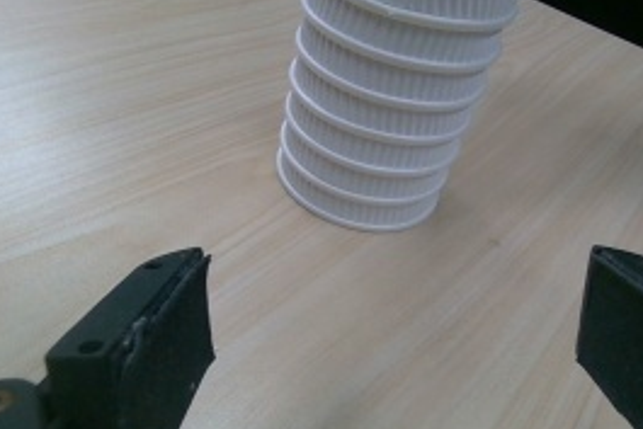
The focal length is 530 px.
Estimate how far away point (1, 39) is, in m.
0.276
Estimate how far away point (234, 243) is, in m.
0.207
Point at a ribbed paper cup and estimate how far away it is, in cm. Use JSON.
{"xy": [367, 214], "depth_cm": 22.2}
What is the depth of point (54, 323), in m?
0.166
